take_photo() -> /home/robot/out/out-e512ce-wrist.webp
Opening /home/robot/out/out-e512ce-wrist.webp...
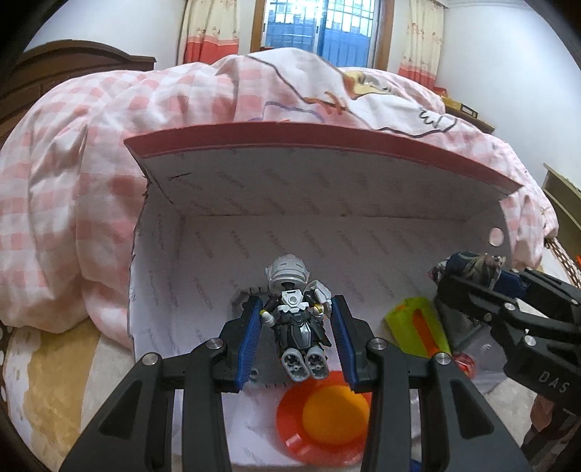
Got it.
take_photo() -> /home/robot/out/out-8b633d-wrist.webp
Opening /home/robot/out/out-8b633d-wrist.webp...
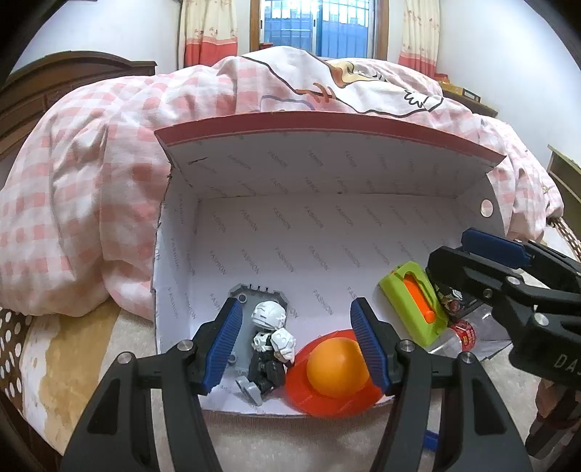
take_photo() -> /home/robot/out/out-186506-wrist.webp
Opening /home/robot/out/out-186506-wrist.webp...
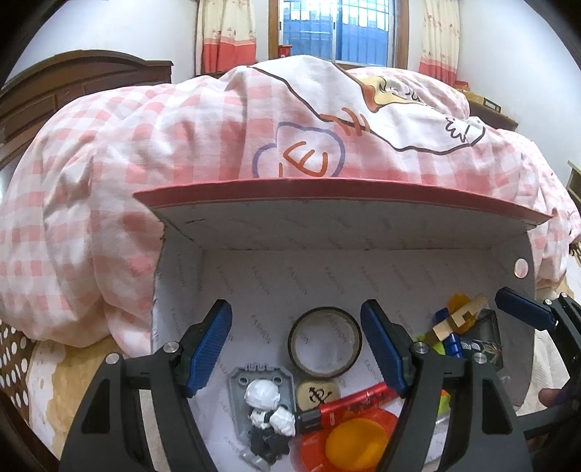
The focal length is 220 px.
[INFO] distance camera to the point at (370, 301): 11.2 cm
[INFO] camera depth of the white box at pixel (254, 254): 16.5 cm
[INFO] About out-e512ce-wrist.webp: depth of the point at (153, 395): 4.7 cm
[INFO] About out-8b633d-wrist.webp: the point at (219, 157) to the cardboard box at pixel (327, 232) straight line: 10.3 cm
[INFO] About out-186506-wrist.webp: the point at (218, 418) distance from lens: 12.4 cm
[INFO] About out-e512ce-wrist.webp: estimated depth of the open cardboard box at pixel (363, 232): 17.4 cm
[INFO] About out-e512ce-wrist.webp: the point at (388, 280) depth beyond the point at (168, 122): 3.6 cm
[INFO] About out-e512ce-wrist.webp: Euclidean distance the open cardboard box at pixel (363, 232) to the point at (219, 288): 11.8 cm
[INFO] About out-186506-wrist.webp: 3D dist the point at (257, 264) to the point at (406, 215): 10.7 cm
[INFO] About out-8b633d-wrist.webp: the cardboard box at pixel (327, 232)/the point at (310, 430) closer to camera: the point at (310, 430)
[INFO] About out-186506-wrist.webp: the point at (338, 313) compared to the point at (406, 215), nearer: the point at (406, 215)
